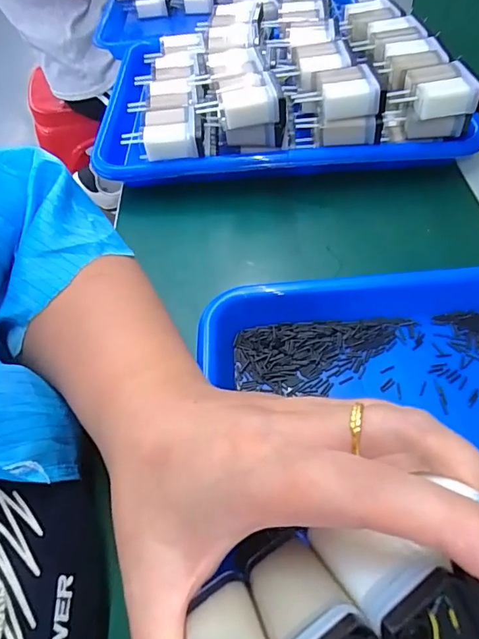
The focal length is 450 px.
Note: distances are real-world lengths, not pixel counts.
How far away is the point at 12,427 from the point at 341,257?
0.25 metres

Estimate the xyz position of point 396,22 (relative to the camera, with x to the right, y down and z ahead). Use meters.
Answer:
(0.144, -0.272, 0.387)

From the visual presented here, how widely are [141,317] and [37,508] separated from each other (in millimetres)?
89

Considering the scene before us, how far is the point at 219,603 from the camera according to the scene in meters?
0.14

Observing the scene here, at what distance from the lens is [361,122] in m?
0.34

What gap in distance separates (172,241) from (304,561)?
270 mm

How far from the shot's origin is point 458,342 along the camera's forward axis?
276mm

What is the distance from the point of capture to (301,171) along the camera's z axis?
370mm

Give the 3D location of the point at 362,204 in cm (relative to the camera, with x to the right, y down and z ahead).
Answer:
(10.3, -9.7, 36.6)

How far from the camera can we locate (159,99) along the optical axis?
0.39 m

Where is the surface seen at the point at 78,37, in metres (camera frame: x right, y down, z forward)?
(-0.313, -0.550, 0.860)

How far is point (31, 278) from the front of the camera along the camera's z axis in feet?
0.79

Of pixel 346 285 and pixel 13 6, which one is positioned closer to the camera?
pixel 346 285

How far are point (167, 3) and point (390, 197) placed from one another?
47.1 cm

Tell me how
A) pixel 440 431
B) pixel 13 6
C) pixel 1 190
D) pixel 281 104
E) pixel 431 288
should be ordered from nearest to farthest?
pixel 440 431 < pixel 1 190 < pixel 431 288 < pixel 281 104 < pixel 13 6

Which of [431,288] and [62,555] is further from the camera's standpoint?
[431,288]

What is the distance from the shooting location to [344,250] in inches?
13.56

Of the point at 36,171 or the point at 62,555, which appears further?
the point at 36,171

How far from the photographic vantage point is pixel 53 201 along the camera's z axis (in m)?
0.26

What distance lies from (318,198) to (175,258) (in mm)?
129

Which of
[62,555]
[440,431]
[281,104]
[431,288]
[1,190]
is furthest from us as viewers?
[281,104]

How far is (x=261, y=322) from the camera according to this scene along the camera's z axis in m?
0.29

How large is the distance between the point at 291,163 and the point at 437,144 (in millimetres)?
118
